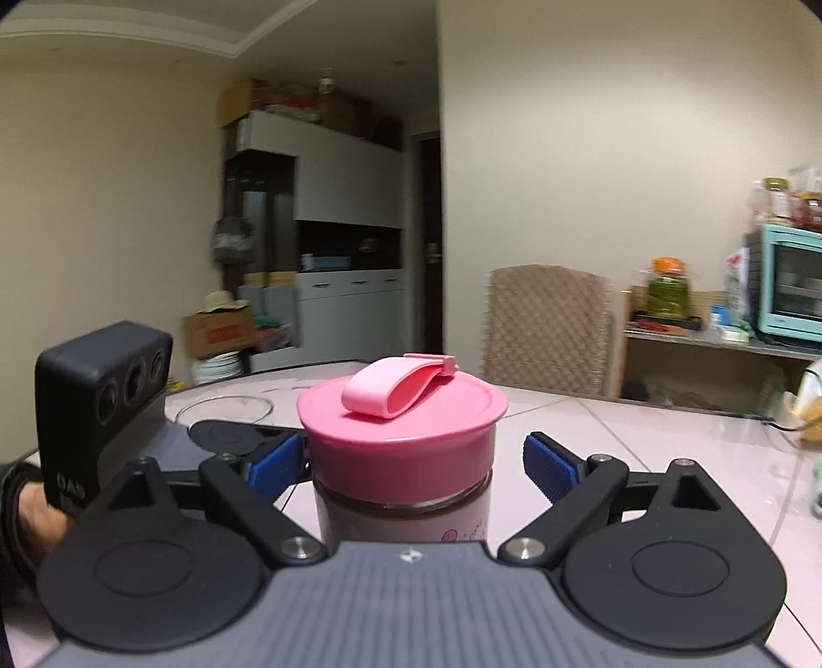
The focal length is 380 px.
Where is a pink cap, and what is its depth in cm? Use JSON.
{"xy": [400, 432], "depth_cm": 12.6}
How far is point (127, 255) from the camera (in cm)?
162.7
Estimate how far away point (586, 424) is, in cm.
44.6
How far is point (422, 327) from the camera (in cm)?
328.2
